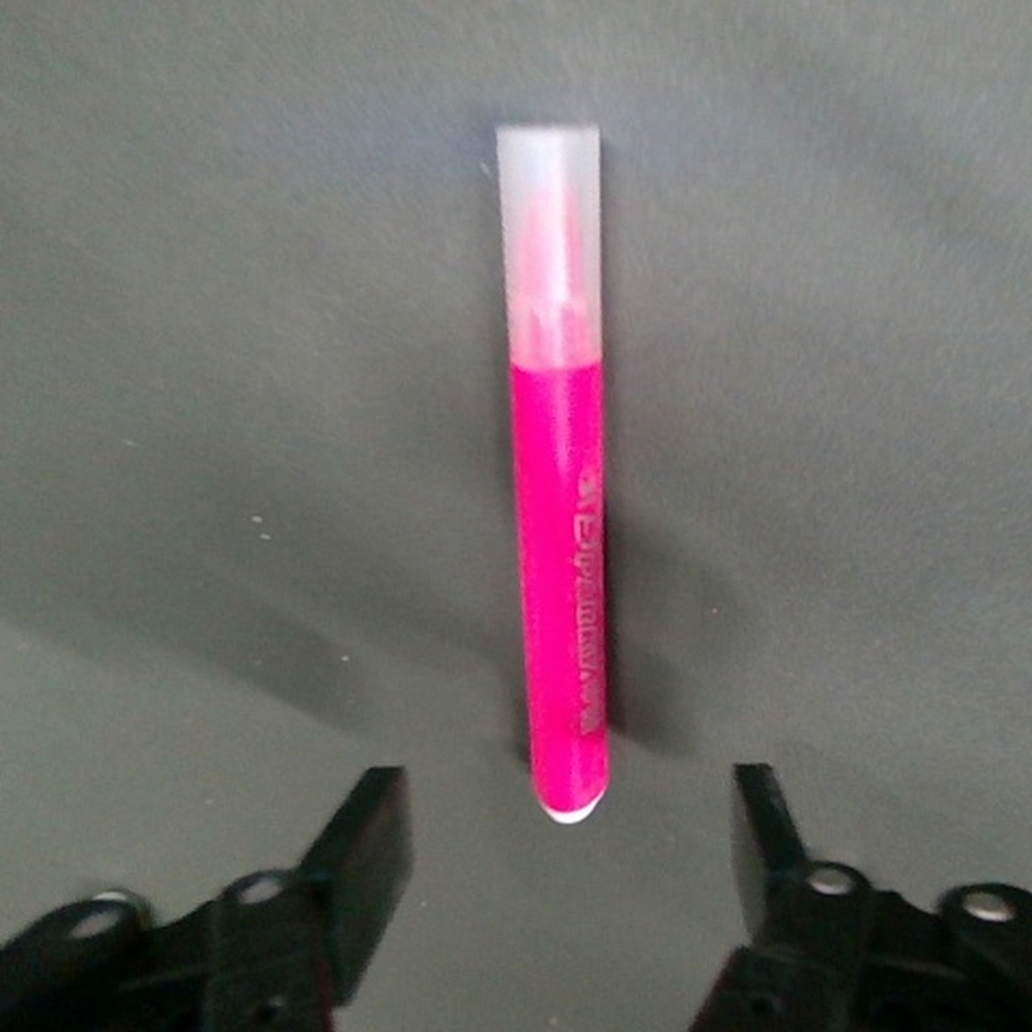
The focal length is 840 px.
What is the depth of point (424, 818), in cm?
19.1
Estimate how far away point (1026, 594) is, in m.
0.149
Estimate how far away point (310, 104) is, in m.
0.129
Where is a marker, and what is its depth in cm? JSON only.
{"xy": [547, 162], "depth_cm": 11.9}
